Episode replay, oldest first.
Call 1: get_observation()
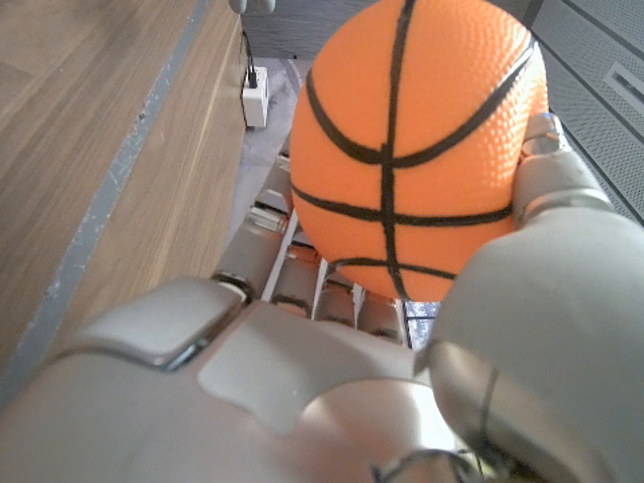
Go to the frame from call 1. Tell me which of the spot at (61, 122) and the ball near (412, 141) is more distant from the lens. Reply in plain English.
That would be the spot at (61, 122).

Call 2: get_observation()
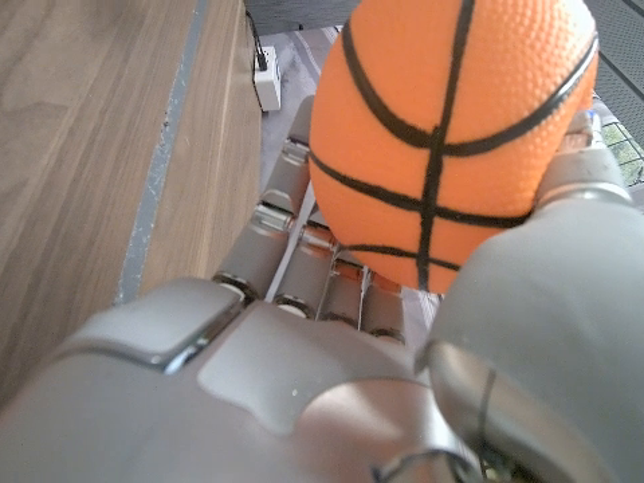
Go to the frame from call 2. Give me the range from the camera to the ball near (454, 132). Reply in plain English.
Around 75 mm.

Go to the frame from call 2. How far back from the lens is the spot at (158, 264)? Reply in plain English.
Its depth is about 268 mm.

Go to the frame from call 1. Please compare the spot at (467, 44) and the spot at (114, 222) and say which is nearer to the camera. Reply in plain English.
The spot at (467, 44) is nearer.

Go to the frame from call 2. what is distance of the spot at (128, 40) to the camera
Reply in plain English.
That's 275 mm.

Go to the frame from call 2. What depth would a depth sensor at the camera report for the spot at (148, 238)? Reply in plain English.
The camera is 261 mm from the spot at (148, 238).

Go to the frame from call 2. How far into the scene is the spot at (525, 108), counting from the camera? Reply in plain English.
Looks like 69 mm.

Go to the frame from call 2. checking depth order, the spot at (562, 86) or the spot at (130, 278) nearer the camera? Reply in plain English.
It looks like the spot at (562, 86) is nearer.

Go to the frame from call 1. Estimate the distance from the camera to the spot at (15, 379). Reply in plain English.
About 176 mm from the camera.

